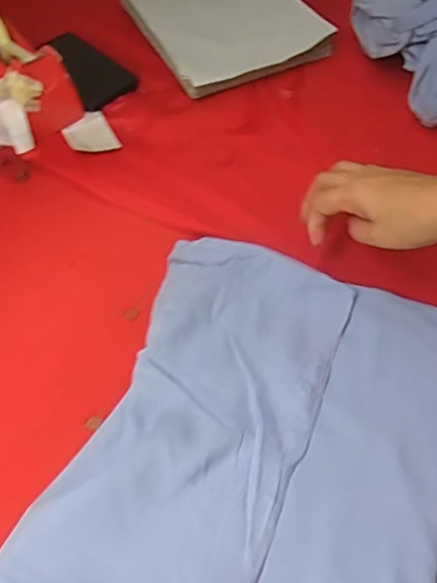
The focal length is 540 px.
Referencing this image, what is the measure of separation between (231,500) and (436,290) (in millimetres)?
247

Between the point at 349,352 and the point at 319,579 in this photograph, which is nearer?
the point at 319,579

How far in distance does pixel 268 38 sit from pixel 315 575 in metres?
0.602

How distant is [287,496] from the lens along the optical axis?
1.325 ft

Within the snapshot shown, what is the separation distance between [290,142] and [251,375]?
304mm

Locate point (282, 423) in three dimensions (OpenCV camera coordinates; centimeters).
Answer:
(5.0, 10.2, 42.8)

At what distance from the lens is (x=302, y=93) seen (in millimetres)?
654

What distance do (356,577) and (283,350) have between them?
0.165m

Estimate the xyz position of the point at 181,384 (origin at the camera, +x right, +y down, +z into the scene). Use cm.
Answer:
(-2.9, 7.3, 43.7)

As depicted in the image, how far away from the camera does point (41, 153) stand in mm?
608

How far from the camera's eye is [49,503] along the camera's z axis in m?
0.388

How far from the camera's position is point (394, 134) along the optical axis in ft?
1.966

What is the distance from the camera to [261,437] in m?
0.423

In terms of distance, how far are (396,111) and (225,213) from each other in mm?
247

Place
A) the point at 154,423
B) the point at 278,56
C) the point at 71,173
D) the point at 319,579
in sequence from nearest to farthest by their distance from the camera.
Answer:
the point at 319,579
the point at 154,423
the point at 71,173
the point at 278,56

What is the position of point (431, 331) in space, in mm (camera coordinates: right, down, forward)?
(183, 34, 468)

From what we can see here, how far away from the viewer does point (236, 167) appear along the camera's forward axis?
595mm

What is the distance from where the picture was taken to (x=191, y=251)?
496 mm

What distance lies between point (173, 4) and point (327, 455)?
62.1 centimetres

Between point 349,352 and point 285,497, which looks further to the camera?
point 349,352

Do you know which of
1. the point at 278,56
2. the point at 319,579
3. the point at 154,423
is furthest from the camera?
the point at 278,56

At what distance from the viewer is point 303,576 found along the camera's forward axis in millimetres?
376
